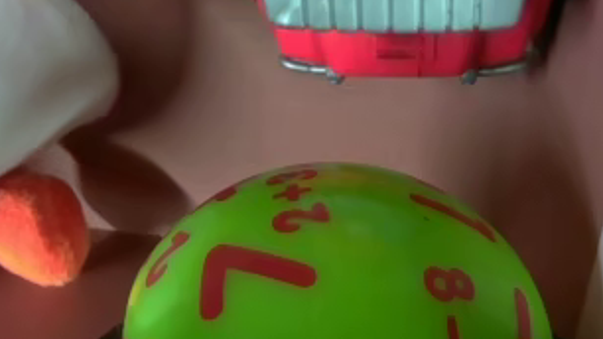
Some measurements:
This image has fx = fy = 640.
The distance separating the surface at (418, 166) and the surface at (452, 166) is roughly 1 cm.
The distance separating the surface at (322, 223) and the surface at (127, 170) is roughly 13 cm.
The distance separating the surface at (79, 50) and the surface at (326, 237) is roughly 10 cm.
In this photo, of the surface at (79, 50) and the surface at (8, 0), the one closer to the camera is the surface at (8, 0).
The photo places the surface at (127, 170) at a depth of 19 cm.
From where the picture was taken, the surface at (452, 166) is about 17 cm away.
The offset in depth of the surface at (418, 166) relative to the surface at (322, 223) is 10 cm.
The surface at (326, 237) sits 8 cm from the camera.
